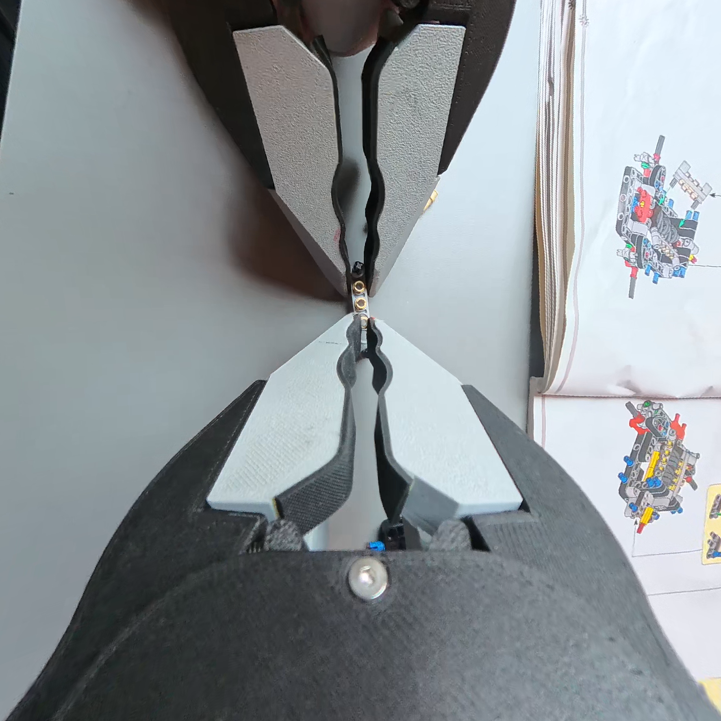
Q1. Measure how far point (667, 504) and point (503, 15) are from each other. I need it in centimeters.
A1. 26.2 cm.

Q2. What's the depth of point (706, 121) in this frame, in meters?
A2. 0.179 m.

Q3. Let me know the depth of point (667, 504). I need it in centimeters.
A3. 20.0 cm.

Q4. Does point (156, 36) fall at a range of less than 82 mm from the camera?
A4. No.

